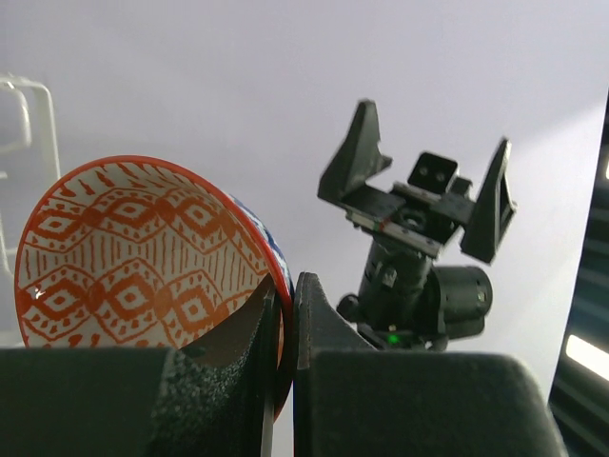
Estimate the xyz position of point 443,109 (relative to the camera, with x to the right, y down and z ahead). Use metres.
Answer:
(0.213, -0.195, 0.583)

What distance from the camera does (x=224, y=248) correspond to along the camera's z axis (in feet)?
0.532

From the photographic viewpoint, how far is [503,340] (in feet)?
2.195

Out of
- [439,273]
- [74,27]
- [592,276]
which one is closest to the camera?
[439,273]

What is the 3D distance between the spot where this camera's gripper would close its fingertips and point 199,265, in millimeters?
47

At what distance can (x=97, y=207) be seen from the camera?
0.154 metres

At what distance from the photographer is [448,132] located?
0.591m

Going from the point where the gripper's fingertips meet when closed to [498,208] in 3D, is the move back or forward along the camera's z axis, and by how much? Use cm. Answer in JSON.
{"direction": "forward", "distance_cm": 9.5}

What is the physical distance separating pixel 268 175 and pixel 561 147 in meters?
0.496

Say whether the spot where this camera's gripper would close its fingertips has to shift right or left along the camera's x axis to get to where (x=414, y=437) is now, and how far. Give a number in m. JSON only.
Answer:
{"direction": "right", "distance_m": 0.016}

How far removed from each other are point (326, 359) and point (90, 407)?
0.066 ft

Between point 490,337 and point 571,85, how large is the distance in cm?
44.8

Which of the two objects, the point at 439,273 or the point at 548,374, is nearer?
the point at 439,273

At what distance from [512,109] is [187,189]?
0.618m

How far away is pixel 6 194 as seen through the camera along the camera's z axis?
0.492m

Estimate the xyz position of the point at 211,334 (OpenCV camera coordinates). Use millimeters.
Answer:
(-22, 23, 84)

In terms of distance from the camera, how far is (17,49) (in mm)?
464

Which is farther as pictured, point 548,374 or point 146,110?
point 548,374

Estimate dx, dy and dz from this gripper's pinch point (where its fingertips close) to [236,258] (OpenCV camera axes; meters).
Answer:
(-0.024, -0.008, 0.012)

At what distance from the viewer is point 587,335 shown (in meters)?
1.875

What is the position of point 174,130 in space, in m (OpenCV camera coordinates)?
(-0.188, -0.145, 0.524)

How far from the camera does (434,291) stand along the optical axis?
1.128 feet

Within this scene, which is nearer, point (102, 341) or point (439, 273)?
point (102, 341)

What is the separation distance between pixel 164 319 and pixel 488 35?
635 mm

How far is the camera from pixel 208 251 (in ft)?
0.543

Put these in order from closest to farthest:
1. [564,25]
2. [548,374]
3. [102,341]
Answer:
[102,341], [564,25], [548,374]

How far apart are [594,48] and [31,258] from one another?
806mm
